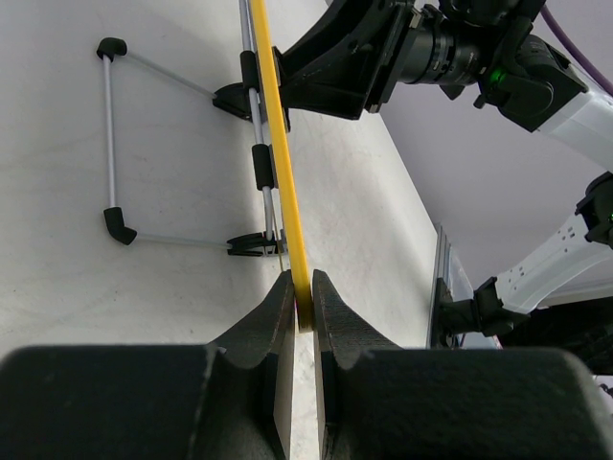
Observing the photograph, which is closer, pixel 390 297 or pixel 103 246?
pixel 103 246

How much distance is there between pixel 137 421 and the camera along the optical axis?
33mm

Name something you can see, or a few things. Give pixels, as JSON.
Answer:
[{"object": "wire stand", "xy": [110, 144]}]

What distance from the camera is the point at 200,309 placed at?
292mm

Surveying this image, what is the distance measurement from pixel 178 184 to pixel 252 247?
0.08 metres

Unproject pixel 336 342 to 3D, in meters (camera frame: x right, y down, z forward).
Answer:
(0.009, 0.023, 0.081)

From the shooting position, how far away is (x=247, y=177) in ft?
1.25

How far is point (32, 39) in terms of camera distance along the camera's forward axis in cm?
25.3

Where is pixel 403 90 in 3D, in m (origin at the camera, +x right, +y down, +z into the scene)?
(0.231, -0.306, 0.818)

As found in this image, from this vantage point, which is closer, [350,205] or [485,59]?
[485,59]

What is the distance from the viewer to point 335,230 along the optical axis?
49.4cm

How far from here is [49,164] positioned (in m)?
0.24

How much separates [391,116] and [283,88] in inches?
24.02

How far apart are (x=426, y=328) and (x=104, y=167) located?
56.9 centimetres

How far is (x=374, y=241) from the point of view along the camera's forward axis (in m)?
0.59

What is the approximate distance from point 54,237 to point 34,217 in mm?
15

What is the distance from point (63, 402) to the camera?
0.03 meters

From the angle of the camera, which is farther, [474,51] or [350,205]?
[350,205]
